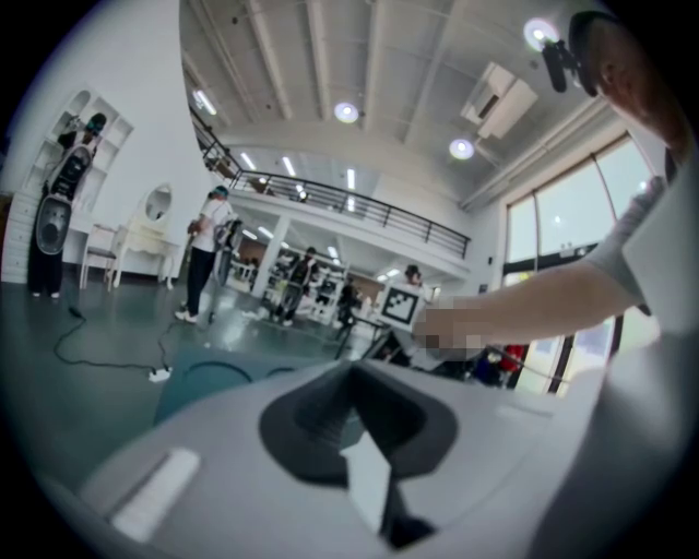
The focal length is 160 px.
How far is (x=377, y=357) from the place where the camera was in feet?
0.908

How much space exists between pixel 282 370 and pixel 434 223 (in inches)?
198.05

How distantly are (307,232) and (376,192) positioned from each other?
272.4cm

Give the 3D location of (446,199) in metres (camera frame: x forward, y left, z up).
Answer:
(4.452, -2.955, 2.548)

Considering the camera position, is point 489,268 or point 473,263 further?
point 473,263

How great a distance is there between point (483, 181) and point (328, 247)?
20.067ft

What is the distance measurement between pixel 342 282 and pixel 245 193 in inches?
152.68

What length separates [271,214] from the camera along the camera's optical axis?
167.02 inches

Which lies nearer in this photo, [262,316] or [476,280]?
[262,316]

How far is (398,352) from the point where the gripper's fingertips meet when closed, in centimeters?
20.2

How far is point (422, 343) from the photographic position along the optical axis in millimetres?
249

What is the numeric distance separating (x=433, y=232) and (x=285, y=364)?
5035 millimetres

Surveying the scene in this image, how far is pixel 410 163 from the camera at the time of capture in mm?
4355

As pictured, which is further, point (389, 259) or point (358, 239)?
point (389, 259)

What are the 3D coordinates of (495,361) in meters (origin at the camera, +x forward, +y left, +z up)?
(2.215, -2.569, -1.467)

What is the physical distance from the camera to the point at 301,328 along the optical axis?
122.16 inches

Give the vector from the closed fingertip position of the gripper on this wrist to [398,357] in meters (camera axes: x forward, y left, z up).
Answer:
(0.175, -0.078, -0.091)

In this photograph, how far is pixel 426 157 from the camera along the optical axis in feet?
14.201

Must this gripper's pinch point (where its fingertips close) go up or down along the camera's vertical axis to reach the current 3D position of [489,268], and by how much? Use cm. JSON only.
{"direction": "up", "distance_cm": 34.5}

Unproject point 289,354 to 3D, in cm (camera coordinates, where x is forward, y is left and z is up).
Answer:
(185.9, 76.1, -91.4)

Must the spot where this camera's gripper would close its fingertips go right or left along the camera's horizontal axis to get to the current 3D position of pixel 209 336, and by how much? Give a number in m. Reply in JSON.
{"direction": "left", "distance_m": 1.516}

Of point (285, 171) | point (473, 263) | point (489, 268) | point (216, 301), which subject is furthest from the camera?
point (285, 171)

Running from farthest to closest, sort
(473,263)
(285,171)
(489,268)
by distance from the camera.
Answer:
1. (285,171)
2. (473,263)
3. (489,268)

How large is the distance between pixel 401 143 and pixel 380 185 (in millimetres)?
1784

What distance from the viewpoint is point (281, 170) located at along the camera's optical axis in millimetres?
6814

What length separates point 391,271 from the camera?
6620 mm

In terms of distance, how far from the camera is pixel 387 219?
170.63 inches
